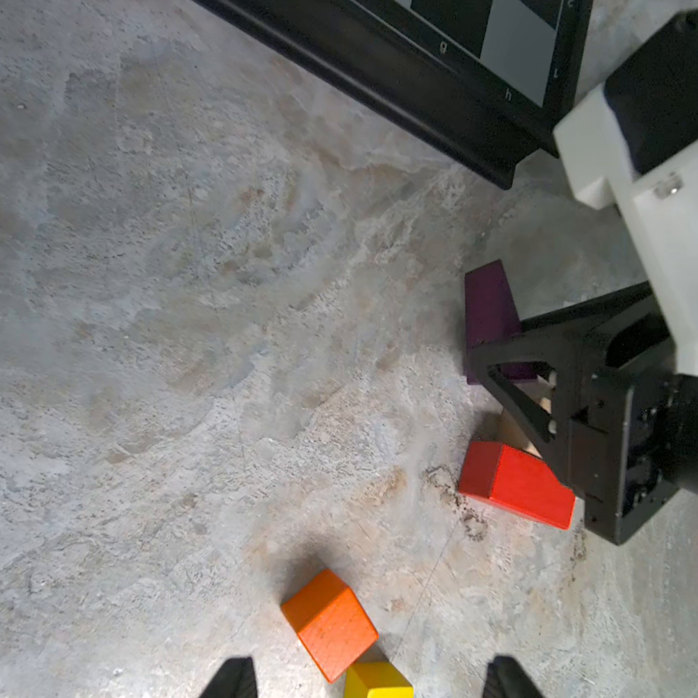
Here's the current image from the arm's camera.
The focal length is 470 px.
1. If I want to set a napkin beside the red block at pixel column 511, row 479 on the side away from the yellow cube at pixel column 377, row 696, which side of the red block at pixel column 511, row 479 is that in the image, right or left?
right
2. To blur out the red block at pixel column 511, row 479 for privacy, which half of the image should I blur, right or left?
right
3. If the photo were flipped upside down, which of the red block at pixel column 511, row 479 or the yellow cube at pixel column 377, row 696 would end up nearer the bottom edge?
the red block
